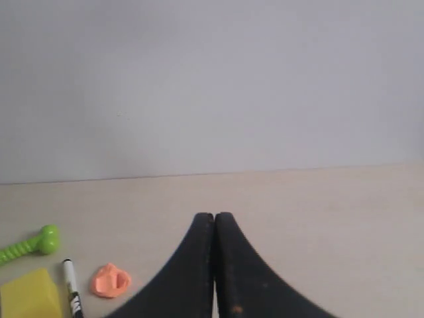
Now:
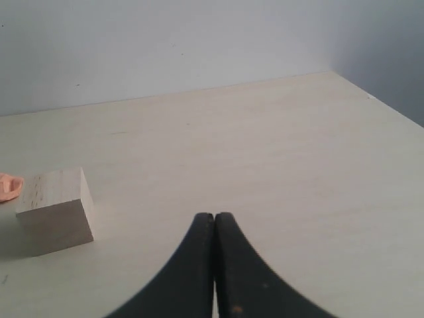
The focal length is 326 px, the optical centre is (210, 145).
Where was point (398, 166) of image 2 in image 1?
out of view
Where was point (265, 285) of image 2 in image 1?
on the gripper
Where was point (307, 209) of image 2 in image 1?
out of view
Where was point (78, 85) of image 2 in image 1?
[172, 160]
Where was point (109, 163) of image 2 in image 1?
hidden
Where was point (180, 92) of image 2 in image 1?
[262, 170]
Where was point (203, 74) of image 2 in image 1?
[287, 158]
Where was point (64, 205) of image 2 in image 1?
out of view
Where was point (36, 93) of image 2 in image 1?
[137, 164]
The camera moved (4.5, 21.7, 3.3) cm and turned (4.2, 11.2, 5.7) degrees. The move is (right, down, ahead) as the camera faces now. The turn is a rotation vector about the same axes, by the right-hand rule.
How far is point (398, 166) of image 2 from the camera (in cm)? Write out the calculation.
In image 1: out of view, so can't triangulate
Depth by eye ≈ 43.5 cm
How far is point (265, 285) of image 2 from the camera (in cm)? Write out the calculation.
In image 1: it moves with the camera, so can't triangulate
Depth by eye ≈ 7.2 cm
